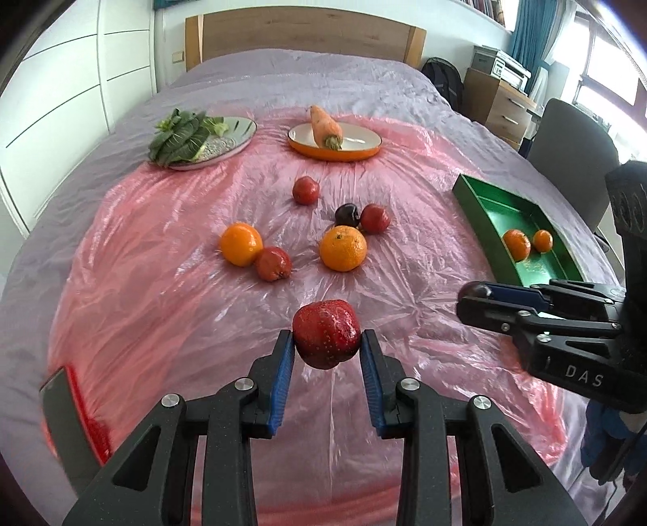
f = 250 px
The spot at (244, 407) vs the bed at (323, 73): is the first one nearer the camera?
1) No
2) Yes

2

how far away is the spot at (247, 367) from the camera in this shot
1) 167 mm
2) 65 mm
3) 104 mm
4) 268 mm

1

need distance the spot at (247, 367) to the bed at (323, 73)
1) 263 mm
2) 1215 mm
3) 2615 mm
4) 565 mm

2

